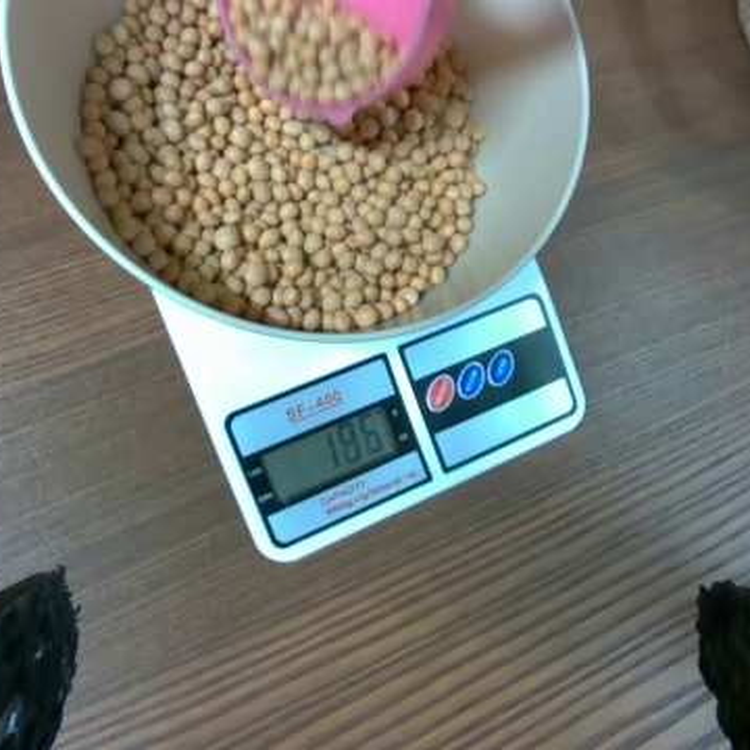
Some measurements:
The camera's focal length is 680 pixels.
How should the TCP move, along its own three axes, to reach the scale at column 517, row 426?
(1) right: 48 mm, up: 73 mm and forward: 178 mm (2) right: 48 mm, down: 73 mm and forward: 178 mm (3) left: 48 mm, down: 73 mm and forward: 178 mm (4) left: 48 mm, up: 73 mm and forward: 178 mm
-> (2)
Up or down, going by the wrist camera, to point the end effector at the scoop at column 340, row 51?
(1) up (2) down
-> (1)
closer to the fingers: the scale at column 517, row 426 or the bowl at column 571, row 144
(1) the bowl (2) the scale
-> (1)
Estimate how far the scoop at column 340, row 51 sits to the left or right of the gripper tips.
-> Left: 19 mm.
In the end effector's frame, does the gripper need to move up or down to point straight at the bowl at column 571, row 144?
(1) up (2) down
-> (1)
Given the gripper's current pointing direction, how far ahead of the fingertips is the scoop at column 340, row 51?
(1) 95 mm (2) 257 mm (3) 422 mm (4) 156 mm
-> (4)
